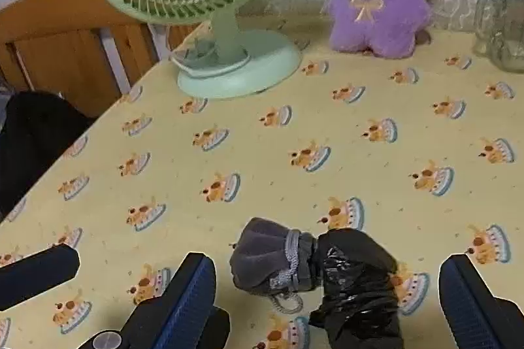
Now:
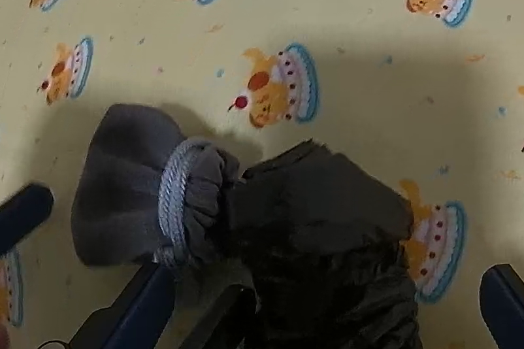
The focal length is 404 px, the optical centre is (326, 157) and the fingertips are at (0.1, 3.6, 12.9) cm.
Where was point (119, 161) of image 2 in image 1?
[262, 235]
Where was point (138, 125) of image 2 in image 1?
[271, 224]
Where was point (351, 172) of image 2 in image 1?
[367, 238]
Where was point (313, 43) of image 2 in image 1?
[364, 198]
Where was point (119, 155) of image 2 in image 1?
[261, 232]
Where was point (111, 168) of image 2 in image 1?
[257, 237]
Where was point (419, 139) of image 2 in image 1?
[410, 244]
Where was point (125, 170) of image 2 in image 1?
[265, 238]
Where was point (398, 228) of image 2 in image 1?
[392, 269]
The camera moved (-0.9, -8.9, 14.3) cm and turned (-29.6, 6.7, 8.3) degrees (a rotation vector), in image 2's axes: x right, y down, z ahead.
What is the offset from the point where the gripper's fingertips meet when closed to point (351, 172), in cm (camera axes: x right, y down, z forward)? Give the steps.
In image 1: (367, 238)
Lens distortion: small
With the camera's turn undone = (367, 238) rotated by (29.6, -6.7, -8.3) degrees = (315, 21)
Disparity in y = 21 - 172 = -151 px
Pixels from centre = 21 - 157 = -136 px
Depth = (focal length × move down - pixels from centre × move ahead) / disparity = (404 × (-8.9) - (-136) × 14.3) / (-151) = (-3595.6 - (-1944.8)) / (-151) = -1650.8 / (-151) = 10.9 cm
Right of the camera = (x - centre x) × depth / focal length = (351 - 326) × 10.9 / 404 = 0.7 cm
Down from the camera = (y - centre y) × depth / focal length = (172 - 157) × 10.9 / 404 = 0.4 cm
From the fingertips = (right, down, depth) - fingertips = (0.7, 0.4, 10.9) - (0.1, 3.6, 12.9) = (0.6, -3.2, -2.0) cm
Between the fingers? no
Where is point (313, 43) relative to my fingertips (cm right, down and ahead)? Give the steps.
In image 1: (364, 198)
Lens distortion: small
With the camera's turn undone = (364, 198) rotated by (29.6, -6.7, -8.3) degrees = (307, -23)
Disparity in y = -23 - 43 = -66 px
Pixels from centre = -23 - 157 = -180 px
Depth = (focal length × move down - pixels from centre × move ahead) / disparity = (404 × (-8.9) - (-180) × 14.3) / (-66) = (-3595.6 - (-2574)) / (-66) = -1021.6 / (-66) = 15.5 cm
Right of the camera = (x - centre x) × depth / focal length = (313 - 326) × 15.5 / 404 = -0.5 cm
Down from the camera = (y - centre y) × depth / focal length = (43 - 157) × 15.5 / 404 = -4.4 cm
From the fingertips = (right, down, depth) - fingertips = (-0.5, -4.4, 15.5) - (0.1, 3.6, 12.9) = (-0.6, -8.0, 2.6) cm
Between the fingers? no
